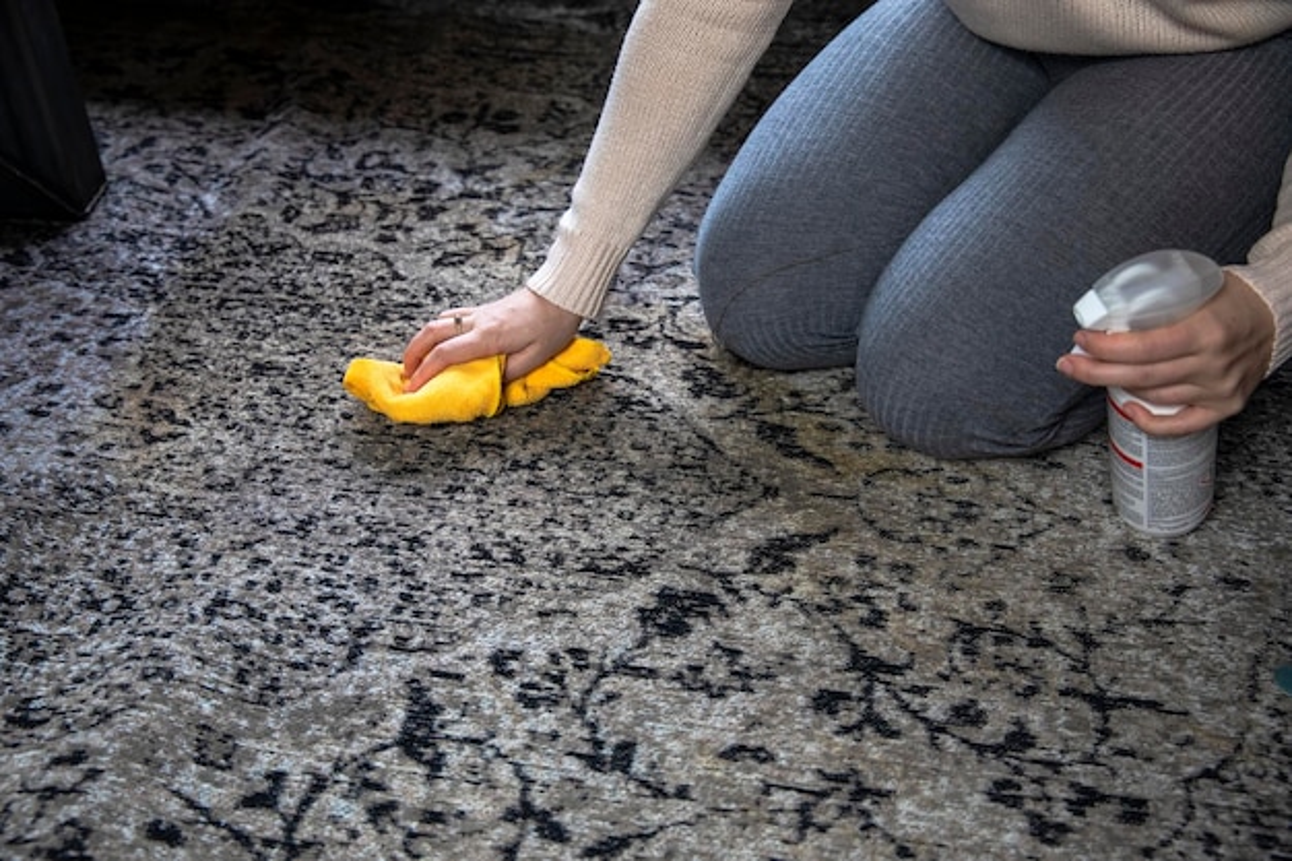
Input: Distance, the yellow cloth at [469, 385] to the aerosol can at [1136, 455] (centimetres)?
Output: about 57.9 cm
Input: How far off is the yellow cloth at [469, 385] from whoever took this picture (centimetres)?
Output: about 216.9 cm
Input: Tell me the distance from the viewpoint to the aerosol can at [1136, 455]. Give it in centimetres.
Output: about 201.1 cm
